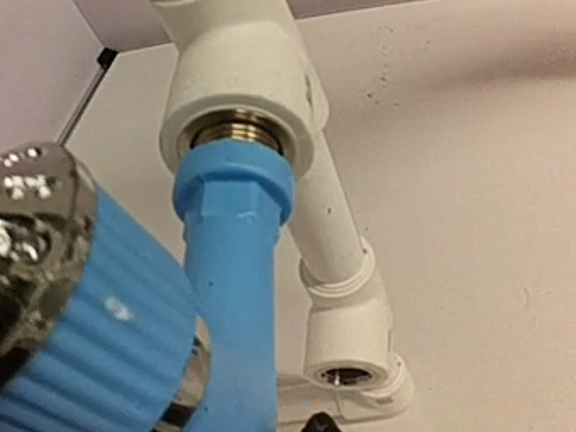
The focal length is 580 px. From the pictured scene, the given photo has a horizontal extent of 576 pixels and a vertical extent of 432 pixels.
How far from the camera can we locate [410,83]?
0.57 m

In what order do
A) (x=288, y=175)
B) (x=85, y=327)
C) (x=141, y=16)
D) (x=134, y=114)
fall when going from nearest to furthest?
1. (x=85, y=327)
2. (x=288, y=175)
3. (x=134, y=114)
4. (x=141, y=16)

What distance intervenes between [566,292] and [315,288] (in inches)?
9.41

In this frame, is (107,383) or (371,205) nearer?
(107,383)

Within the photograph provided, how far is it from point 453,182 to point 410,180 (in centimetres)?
3.8

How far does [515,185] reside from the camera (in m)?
0.46

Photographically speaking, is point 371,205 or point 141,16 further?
point 141,16

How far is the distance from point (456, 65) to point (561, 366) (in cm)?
32.4

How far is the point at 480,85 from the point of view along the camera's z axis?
0.53m

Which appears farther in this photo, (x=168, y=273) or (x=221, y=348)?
(x=221, y=348)

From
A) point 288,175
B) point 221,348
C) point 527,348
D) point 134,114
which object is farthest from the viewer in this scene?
point 134,114

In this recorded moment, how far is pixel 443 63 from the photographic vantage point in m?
0.57

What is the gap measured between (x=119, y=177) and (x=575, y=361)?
0.51m

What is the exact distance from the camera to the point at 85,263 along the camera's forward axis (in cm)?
5.2

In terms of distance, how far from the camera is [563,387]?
35.2 cm

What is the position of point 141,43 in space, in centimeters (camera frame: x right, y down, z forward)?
(-22.3, -26.4, 83.6)

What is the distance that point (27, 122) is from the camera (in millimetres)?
715

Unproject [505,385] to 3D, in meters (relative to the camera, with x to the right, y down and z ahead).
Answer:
(0.150, 0.117, 0.368)

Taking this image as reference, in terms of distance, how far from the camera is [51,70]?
75.1cm

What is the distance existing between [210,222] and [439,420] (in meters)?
0.31

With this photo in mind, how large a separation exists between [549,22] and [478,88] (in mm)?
124

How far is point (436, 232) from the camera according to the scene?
0.46 metres

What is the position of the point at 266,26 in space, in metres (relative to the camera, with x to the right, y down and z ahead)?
(-0.005, -0.048, 0.142)
